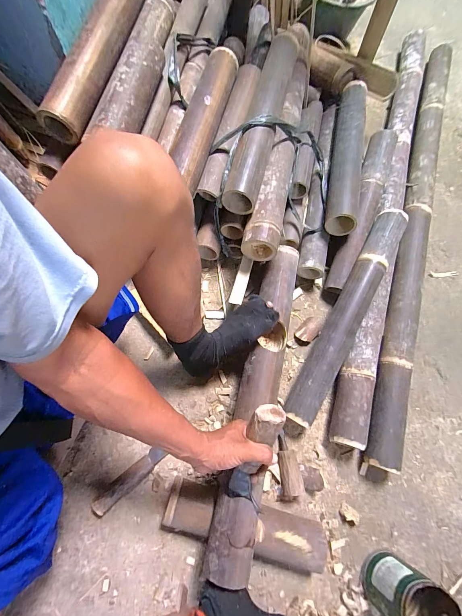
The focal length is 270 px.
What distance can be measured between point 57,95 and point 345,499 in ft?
3.270

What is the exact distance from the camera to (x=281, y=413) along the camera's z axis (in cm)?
42.6

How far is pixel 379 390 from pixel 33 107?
1.059m

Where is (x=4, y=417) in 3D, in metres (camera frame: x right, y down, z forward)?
(-0.241, 0.116, 0.274)

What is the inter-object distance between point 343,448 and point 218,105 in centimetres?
83.0

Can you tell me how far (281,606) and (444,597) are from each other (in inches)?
10.70

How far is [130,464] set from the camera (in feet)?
1.841

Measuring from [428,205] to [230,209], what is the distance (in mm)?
542

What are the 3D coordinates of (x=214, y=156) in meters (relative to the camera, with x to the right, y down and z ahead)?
(-0.044, -0.361, 0.653)

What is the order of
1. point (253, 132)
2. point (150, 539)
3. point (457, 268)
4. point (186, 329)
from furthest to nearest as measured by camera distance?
1. point (457, 268)
2. point (253, 132)
3. point (150, 539)
4. point (186, 329)

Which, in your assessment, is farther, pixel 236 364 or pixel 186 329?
pixel 236 364

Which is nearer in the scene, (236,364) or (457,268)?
(236,364)

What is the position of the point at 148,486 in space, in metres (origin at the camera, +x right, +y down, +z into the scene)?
(-0.173, 0.371, 0.552)

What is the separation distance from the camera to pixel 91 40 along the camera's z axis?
566mm

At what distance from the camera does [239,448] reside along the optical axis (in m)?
0.405

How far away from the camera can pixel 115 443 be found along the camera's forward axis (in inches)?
22.47

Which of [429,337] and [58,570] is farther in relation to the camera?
[429,337]

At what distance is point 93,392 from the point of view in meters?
0.310

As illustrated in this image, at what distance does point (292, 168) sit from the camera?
696mm

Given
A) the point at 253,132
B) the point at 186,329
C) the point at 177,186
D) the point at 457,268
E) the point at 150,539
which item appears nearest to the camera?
the point at 177,186

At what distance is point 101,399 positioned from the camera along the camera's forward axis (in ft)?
1.034

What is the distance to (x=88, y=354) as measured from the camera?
0.303 meters

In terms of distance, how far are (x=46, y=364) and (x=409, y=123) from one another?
3.690ft
